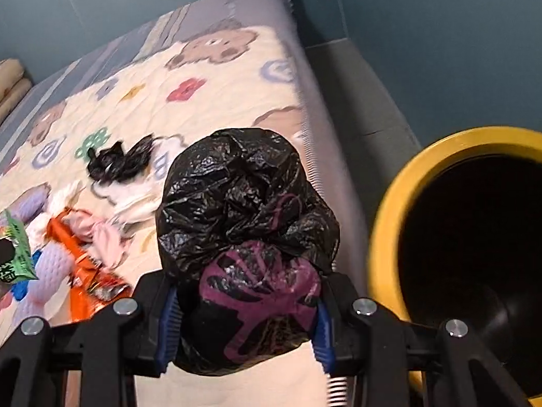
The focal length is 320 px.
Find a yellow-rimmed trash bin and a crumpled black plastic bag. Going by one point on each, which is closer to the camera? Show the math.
Yellow-rimmed trash bin: pixel (502, 139), depth ≈ 24.1 cm
Crumpled black plastic bag: pixel (243, 222), depth ≈ 9.2 cm
Compare the depths: 9.2 < 24.1
Closer: crumpled black plastic bag
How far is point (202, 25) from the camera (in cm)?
110.0
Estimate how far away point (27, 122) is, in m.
1.197
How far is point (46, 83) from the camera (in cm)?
166.6
